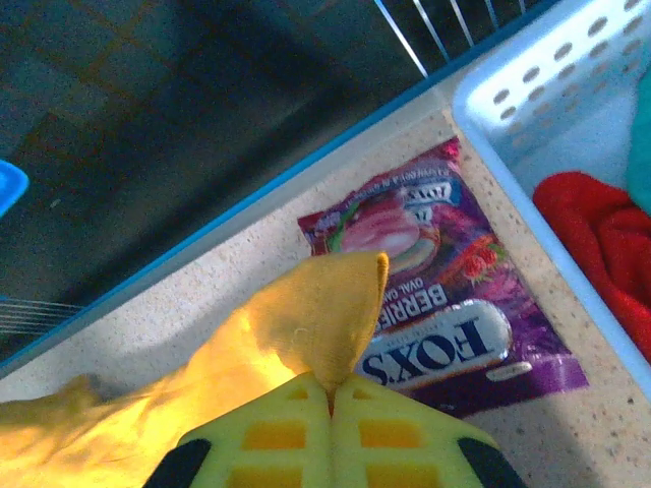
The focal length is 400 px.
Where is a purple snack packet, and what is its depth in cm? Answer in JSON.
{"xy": [464, 341], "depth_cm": 21.3}
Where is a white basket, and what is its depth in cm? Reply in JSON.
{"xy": [545, 107], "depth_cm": 20.2}
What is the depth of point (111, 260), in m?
0.437
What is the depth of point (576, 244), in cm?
16.9
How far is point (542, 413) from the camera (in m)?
0.210
